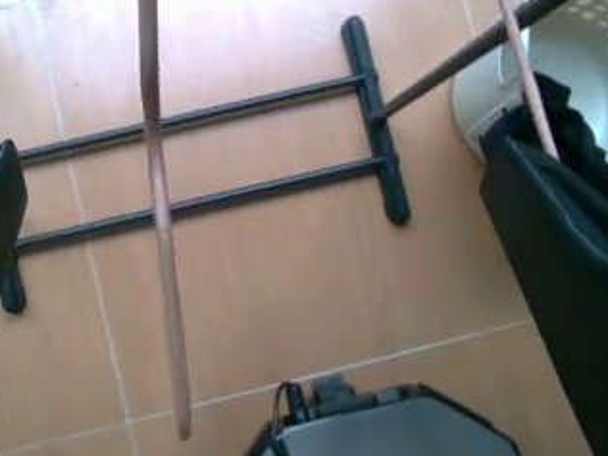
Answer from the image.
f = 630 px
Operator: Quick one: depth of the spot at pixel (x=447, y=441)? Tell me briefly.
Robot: Depth: 97.4 centimeters.
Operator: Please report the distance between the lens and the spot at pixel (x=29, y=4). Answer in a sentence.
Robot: The camera is 112.0 centimeters from the spot at pixel (x=29, y=4).
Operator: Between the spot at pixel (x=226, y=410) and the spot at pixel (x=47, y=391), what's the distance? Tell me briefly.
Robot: roughly 33.3 centimeters
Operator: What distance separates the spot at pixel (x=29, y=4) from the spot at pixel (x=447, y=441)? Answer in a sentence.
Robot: The distance is about 104.4 centimeters.
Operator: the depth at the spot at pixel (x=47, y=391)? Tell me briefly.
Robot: 112.4 centimeters from the camera.
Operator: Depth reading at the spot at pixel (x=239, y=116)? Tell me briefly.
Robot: Close to 118.4 centimeters.
